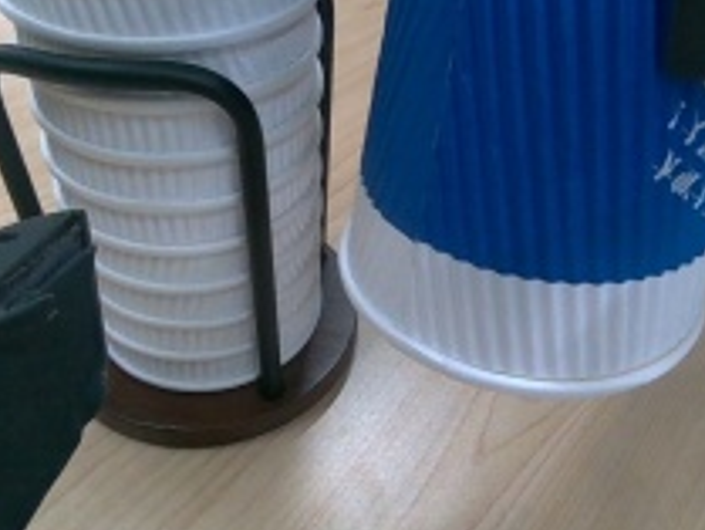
Prompt: Estimate the extra distance from the camera to point (662,524) compared with point (565,86). A rough figure will do.
Response: About 12 cm

Prompt: Estimate the extra distance from the camera to point (558,454) compared with point (541,102). A rough figure will do.
Response: About 13 cm

Prompt: Estimate the extra distance from the camera to point (426,481) compared with point (79,342). A rough figure will do.
Response: About 14 cm

Prompt: Tell me the distance between the camera and point (494,346). A rough figure will do.
Response: About 13 cm

Prompt: what's the real distance point (558,454) to point (494,346)
A rough figure will do.
Response: About 13 cm

Prompt: Distance of point (79,342) relative to point (426,481)? A rough figure will do.
Response: About 16 cm

